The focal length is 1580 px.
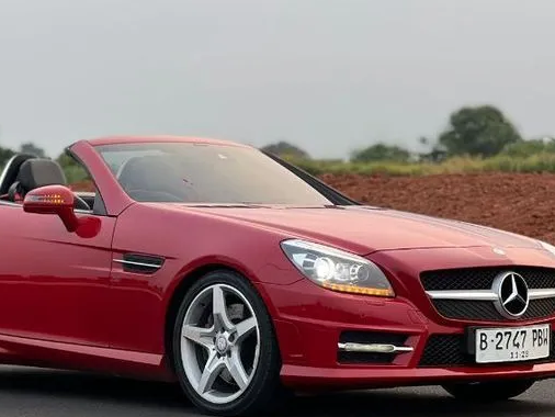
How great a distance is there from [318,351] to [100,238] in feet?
5.06

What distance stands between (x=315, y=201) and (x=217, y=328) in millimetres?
1538

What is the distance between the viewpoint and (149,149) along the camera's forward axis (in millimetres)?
8744

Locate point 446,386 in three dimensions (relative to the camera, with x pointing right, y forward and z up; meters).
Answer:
(0.88, 8.19, -0.92)

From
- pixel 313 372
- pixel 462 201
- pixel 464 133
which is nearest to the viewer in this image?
pixel 313 372

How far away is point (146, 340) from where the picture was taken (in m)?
7.76

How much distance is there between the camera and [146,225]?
7.88m

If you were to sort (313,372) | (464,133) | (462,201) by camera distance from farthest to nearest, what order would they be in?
(464,133)
(462,201)
(313,372)

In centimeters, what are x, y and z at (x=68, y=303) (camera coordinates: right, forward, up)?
(-109, 818, -49)

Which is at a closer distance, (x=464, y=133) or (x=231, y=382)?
(x=231, y=382)

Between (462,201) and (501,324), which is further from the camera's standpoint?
(462,201)

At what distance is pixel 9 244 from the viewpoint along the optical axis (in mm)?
8564

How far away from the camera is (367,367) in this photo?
7.12 metres

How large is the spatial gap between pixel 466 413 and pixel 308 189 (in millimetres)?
1824

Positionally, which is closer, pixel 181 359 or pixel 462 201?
pixel 181 359

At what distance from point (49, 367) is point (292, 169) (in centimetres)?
194

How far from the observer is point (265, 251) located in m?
7.28

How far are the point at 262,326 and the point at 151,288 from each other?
76 centimetres

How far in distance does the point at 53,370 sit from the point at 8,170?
60.4 inches

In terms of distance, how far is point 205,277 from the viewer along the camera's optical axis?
751cm

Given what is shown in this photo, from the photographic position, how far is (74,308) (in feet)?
26.7

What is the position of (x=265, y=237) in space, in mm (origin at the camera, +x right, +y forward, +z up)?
(-53, 7329, -135)

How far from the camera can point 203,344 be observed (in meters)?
7.46
